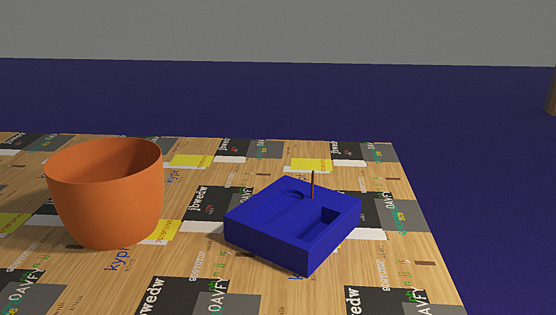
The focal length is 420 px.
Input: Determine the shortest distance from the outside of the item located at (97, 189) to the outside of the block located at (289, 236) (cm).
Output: 9.8
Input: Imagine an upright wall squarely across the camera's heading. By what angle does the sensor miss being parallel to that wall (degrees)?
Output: 25
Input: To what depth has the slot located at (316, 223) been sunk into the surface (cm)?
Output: 2.6
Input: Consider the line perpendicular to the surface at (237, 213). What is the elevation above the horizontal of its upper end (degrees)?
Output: 90
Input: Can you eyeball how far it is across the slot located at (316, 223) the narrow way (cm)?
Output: 3.2
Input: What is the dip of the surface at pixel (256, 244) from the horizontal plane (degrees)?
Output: 90
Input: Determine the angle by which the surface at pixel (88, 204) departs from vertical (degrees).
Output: 2
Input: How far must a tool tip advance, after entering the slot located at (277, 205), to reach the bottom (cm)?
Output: 0.6
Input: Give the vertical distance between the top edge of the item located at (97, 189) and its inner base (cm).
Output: 11.4
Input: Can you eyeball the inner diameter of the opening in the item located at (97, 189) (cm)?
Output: 15.5
